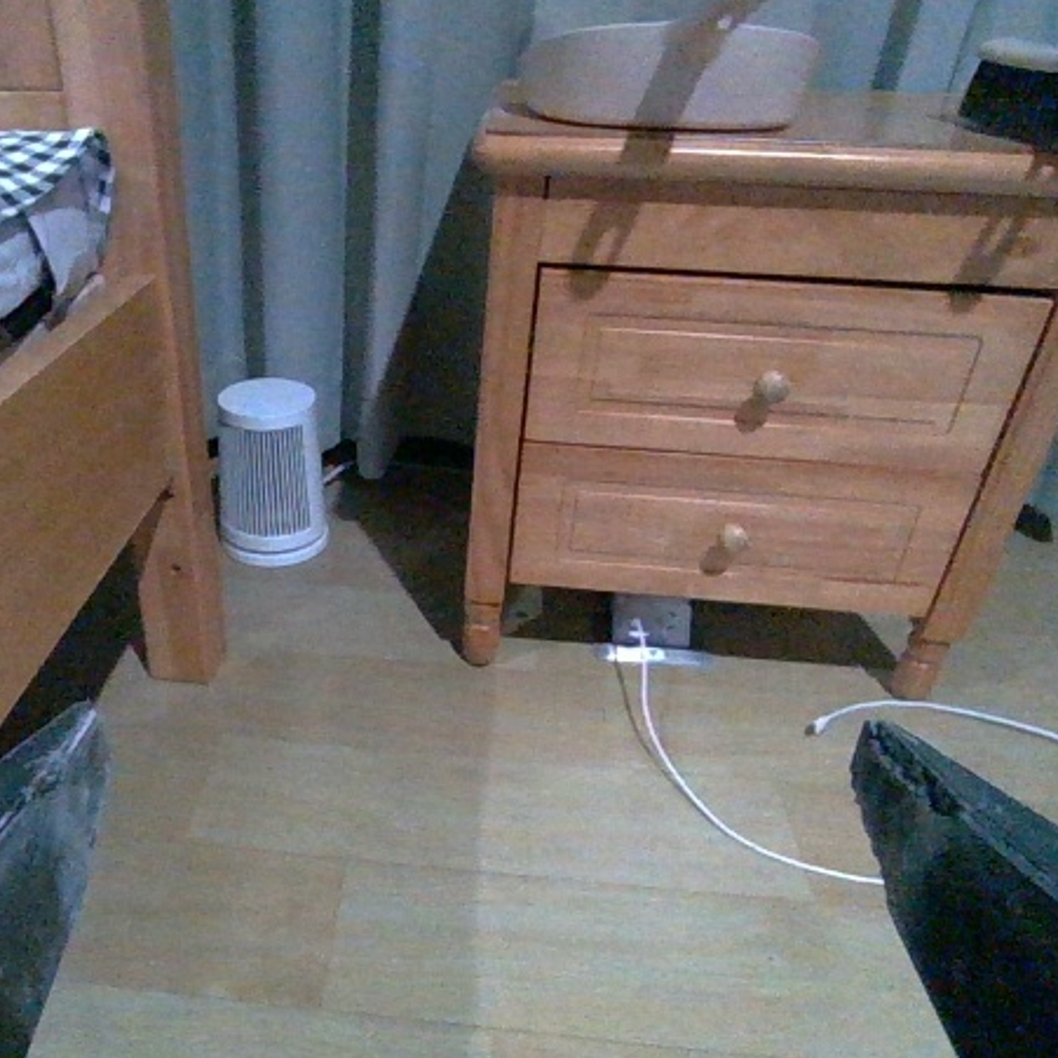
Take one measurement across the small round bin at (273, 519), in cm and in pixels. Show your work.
True size ≈ 21.1 cm
Opposite edges: (269, 378), (275, 566)
Size in pixels = √((275 - 269)² + (566 - 378)²) = 188 px
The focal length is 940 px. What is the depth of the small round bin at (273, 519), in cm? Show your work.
Depth = focal length × true size / size in pixels = 940 × 21.1 / 188 = 105.5 cm
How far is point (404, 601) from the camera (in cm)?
105.7
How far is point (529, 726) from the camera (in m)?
0.882
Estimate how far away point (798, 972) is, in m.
0.665
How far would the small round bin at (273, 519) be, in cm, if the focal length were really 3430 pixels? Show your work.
Depth = focal length × true size / size in pixels = 3430 × 21.1 / 188 = 385.0 cm
